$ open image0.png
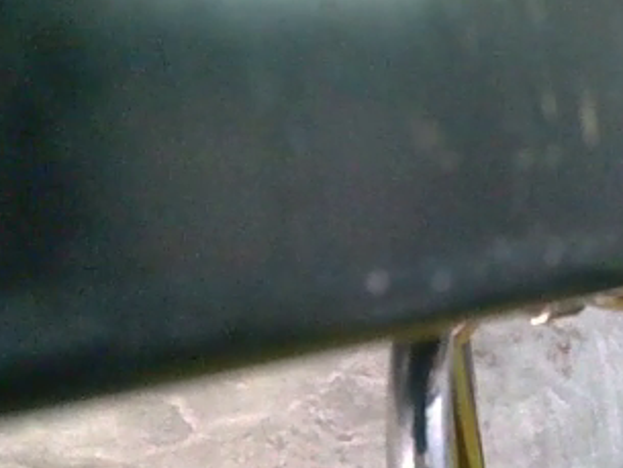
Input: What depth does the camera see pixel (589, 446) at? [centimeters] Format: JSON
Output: {"result_cm": 22.3}
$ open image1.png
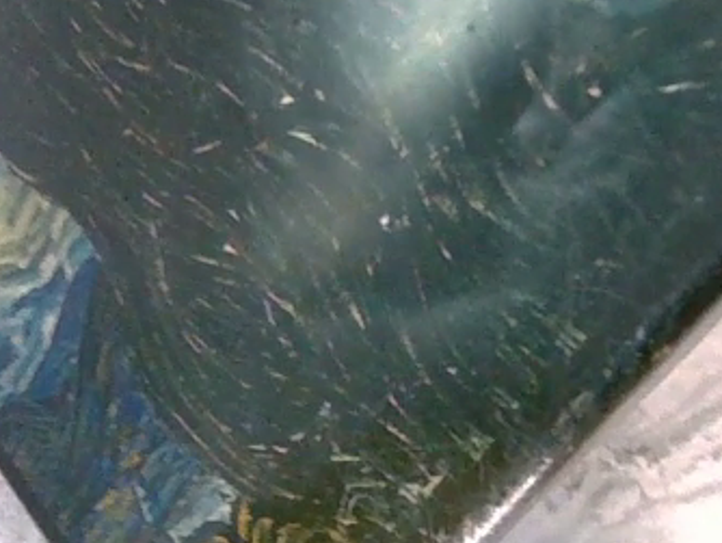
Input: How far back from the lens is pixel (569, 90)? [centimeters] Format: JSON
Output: {"result_cm": 6.7}
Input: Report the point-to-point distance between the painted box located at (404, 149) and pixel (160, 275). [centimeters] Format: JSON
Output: {"result_cm": 3.1}
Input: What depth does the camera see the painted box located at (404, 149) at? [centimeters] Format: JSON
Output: {"result_cm": 7.4}
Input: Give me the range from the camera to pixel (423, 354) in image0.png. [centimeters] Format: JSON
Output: {"result_cm": 6.5}
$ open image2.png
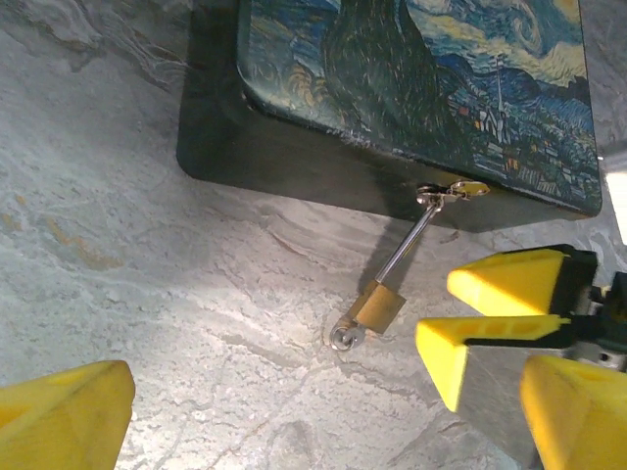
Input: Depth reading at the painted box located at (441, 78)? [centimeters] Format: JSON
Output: {"result_cm": 17.0}
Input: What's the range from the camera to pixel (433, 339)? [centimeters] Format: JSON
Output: {"result_cm": 17.2}
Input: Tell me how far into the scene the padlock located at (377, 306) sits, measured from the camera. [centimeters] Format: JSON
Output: {"result_cm": 21.5}
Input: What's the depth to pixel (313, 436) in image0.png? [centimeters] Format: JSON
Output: {"result_cm": 14.7}
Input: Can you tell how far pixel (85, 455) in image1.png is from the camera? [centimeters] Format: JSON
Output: {"result_cm": 10.1}
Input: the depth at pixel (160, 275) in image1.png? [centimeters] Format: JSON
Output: {"result_cm": 9.0}
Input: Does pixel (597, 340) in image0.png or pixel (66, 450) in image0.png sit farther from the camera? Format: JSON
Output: {"result": "pixel (597, 340) in image0.png"}
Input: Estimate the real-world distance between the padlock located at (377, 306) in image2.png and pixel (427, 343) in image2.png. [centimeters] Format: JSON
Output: {"result_cm": 4.2}
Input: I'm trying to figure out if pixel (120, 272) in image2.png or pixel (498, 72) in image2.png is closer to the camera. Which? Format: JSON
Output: {"result": "pixel (120, 272) in image2.png"}
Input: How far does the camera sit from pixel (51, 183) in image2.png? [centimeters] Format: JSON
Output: {"result_cm": 15.9}
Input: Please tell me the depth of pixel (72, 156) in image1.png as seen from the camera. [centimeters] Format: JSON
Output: {"result_cm": 9.5}
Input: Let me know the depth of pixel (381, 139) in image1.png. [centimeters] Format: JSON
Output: {"result_cm": 7.5}
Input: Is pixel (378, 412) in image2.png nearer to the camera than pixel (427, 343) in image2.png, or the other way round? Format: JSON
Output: {"result": "pixel (427, 343) in image2.png"}
